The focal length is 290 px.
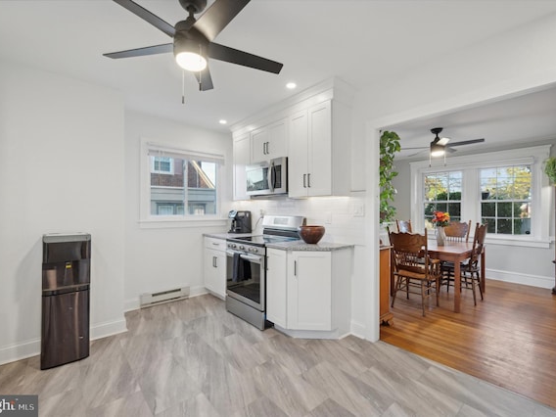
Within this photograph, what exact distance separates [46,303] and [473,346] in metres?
3.76

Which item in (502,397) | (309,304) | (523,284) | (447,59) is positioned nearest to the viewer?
(502,397)

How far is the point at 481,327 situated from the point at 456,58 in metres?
2.75

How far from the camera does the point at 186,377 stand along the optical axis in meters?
2.21

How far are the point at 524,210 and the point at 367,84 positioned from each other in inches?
168

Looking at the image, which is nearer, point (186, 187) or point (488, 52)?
point (488, 52)

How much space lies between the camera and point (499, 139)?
4.73 meters

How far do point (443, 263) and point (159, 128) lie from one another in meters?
4.57

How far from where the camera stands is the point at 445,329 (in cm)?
306

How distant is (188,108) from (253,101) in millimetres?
871

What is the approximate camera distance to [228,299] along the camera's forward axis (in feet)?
11.7

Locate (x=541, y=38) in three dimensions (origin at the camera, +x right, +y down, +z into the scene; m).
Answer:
(1.75, -1.13, 1.87)

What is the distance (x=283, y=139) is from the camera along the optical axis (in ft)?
11.2

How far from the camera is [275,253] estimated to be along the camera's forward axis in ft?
9.78

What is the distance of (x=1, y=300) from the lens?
97.9 inches

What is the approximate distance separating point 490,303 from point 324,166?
10.2 feet

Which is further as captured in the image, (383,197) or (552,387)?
(383,197)

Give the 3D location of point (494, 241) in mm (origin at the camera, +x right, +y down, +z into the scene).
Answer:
(3999, 604, 5209)

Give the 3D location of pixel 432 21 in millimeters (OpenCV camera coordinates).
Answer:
(1041, -1264, 1915)

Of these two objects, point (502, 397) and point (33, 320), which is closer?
point (502, 397)

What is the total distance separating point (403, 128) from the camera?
4200 millimetres

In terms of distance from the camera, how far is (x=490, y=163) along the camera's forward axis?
17.1 feet

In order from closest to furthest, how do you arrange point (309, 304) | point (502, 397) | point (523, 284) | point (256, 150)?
point (502, 397), point (309, 304), point (256, 150), point (523, 284)
